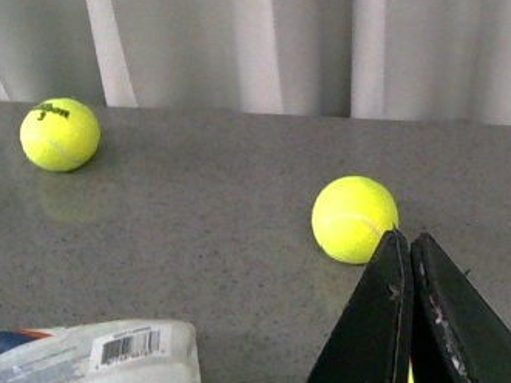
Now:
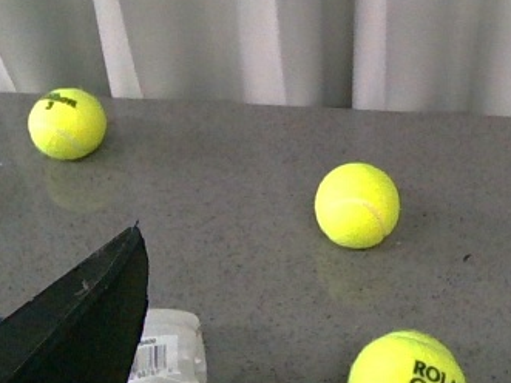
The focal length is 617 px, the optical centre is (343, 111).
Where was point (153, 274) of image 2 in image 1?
[147, 290]
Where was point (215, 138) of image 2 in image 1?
[211, 148]
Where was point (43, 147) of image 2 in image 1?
[36, 158]
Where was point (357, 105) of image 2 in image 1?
[355, 114]
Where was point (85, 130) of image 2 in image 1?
[78, 141]
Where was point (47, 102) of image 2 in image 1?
[39, 113]
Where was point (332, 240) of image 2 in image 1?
[330, 255]
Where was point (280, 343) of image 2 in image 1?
[276, 363]
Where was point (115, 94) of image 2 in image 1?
[109, 103]
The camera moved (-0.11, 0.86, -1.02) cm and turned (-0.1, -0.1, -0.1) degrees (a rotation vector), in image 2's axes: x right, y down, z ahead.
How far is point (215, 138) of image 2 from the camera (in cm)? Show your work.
Same point in image 1: (211, 148)
Lens distortion: small
With the camera's turn undone = (211, 148) rotated by (0.1, 0.1, 0.1) degrees = (212, 147)
Disparity in y = 147 − 138 = 9 px, too small to triangulate
Depth by eye ≈ 64.8 cm
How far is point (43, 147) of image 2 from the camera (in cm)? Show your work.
Same point in image 1: (36, 158)
Lens distortion: small
With the camera's turn undone = (36, 158) rotated by (0.1, 0.1, 0.1) degrees = (37, 156)
Disparity in y = 156 − 147 = 9 px, too small to triangulate
Depth by eye ≈ 58.1 cm
